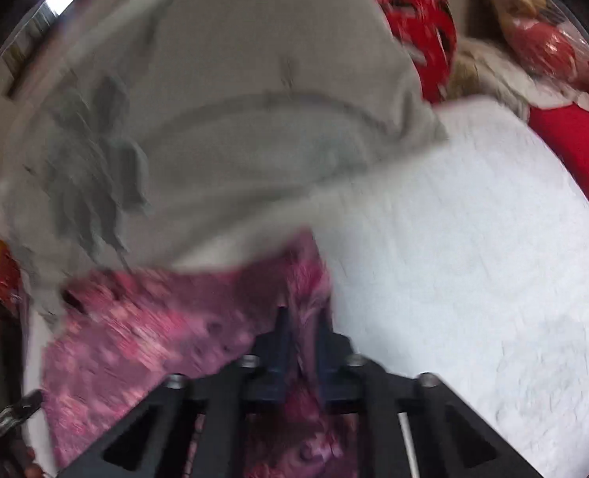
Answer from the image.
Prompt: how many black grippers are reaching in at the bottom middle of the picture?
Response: just one

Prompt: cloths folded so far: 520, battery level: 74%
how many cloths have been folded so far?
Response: 520 cloths have been folded so far.

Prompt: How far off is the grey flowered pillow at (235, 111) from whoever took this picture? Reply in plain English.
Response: 13.2 centimetres.

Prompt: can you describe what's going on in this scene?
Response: a black gripper is reaching in from the bottom, right over a bunched-up patterned fabric. the fabric is on a white surface with a soft cushion behind it, and there are some red items up in the top right.

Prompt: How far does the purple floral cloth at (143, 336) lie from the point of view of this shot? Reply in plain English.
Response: Approximately 13.4 centimetres.

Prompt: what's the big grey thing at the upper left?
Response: it looks like a grey pillow or cushion with a darker flower design on it.

